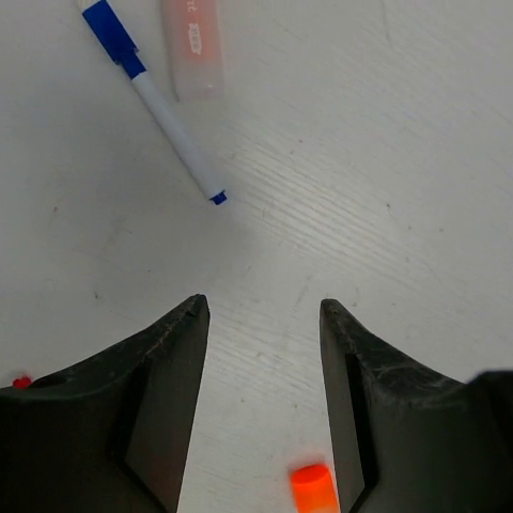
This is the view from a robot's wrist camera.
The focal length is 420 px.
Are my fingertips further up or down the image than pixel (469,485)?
up
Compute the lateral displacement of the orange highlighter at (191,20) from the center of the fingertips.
3.5 centimetres to the left
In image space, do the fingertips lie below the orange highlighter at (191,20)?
yes
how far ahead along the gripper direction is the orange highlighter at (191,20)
12.4 centimetres
